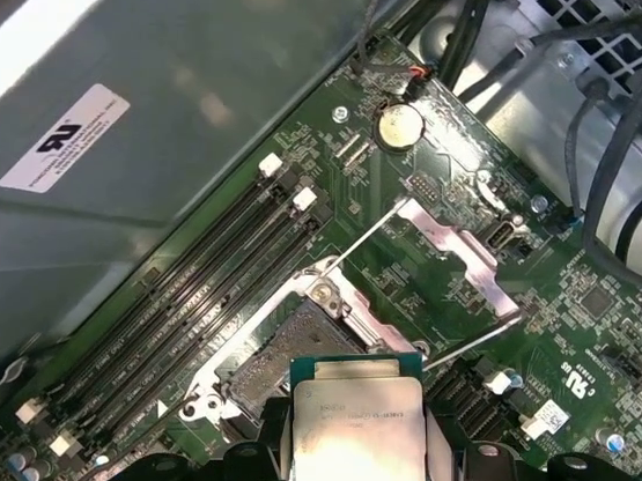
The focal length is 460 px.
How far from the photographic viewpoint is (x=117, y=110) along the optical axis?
4.25 inches

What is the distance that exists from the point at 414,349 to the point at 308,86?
0.126 meters

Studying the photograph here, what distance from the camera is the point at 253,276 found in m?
0.210

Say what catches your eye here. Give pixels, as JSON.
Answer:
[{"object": "cpu cover", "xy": [469, 254]}]

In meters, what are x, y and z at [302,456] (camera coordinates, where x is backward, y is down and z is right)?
(-0.150, 0.071, -0.006)

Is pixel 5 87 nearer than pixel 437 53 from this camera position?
Yes

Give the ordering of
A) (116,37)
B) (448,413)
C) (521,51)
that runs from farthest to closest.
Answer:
1. (521,51)
2. (448,413)
3. (116,37)

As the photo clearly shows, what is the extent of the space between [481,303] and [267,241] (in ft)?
0.336

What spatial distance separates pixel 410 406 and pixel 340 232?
8.7 centimetres

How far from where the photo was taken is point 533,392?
0.688 feet

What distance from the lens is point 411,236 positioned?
0.692 feet

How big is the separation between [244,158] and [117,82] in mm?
112

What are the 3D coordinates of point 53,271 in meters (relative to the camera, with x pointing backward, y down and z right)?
(-0.152, 0.010, -0.088)

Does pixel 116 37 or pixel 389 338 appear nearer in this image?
pixel 116 37

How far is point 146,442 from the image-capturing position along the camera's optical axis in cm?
21.1

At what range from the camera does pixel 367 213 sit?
211mm

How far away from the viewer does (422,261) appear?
211mm

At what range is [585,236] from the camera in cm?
19.0
